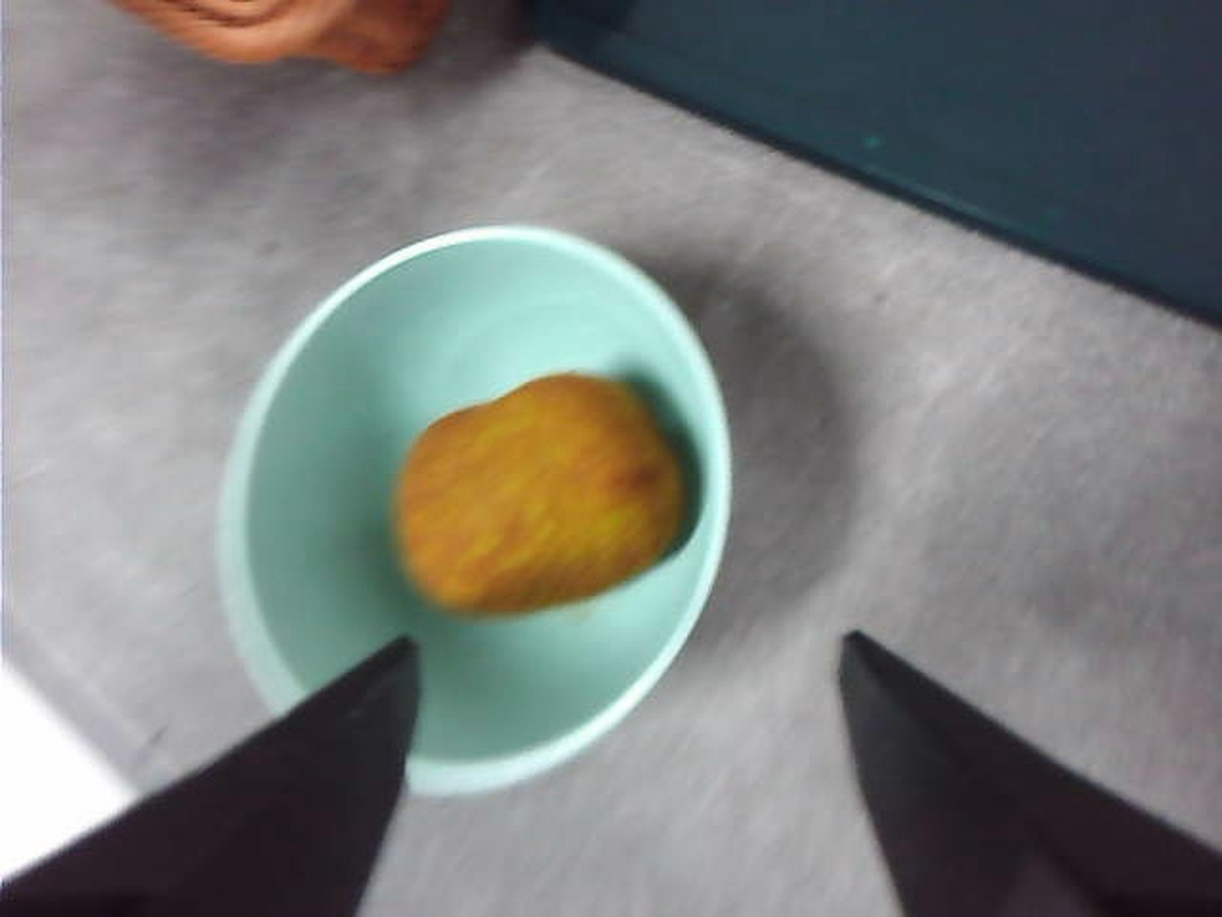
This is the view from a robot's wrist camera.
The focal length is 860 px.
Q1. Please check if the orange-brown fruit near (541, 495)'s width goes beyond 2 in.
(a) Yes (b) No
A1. a

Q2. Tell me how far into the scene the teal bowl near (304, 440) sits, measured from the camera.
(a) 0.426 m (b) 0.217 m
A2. b

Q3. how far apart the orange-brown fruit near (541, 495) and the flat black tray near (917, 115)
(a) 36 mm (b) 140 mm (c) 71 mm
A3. b

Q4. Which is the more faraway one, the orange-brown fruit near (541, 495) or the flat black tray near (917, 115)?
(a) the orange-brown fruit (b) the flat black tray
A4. b

